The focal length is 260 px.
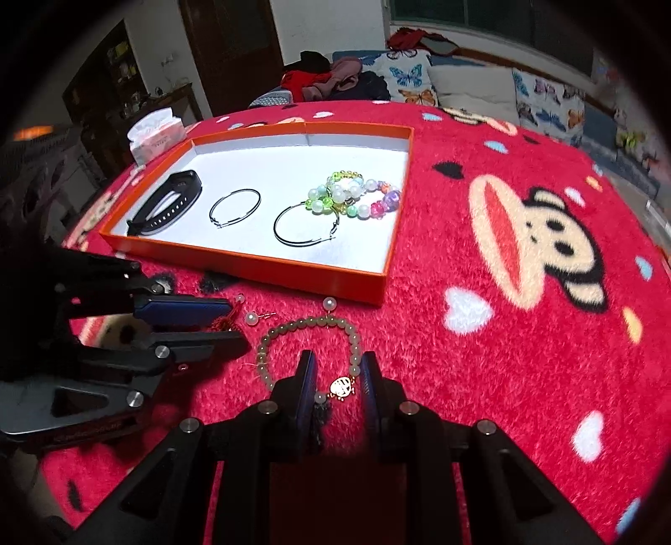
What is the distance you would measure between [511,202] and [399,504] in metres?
0.237

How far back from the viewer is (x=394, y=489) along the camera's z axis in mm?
87

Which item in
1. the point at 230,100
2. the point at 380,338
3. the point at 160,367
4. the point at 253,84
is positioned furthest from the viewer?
the point at 230,100

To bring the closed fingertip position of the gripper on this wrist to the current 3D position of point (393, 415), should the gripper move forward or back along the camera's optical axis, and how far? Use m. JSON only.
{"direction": "back", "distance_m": 0.052}

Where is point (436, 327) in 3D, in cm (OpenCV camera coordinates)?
(5.5, 2.0, 13.3)

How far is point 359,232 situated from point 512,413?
14.8cm

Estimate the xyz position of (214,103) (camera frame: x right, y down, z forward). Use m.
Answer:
(-1.174, -1.802, 1.801)

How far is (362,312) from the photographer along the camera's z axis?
144 millimetres

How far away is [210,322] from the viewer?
0.467 ft

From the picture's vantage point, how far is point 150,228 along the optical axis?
0.201 metres

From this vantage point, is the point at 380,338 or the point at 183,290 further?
the point at 183,290

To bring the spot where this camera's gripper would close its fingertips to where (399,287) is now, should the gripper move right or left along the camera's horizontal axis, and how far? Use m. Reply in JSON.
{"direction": "right", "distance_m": 0.036}

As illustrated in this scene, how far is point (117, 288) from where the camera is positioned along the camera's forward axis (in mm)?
104

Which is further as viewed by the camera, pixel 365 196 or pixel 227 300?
pixel 365 196

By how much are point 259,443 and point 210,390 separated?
0.077 m

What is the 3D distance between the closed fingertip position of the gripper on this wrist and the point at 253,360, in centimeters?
4.7

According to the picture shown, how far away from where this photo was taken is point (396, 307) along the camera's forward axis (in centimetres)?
14.3

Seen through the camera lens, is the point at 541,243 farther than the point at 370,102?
No

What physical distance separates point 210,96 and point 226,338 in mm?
2731

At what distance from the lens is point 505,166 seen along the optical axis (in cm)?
21.3

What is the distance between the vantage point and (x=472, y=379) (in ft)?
0.373

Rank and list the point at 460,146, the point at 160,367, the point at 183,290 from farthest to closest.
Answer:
the point at 460,146 → the point at 183,290 → the point at 160,367

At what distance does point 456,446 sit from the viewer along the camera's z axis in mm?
62

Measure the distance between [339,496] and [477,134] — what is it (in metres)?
0.392

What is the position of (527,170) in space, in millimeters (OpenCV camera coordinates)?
(215, -134, 207)

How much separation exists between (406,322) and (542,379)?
0.089 meters

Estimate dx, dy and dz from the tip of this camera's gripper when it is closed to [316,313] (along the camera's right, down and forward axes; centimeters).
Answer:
(-1.3, -2.3, 1.7)
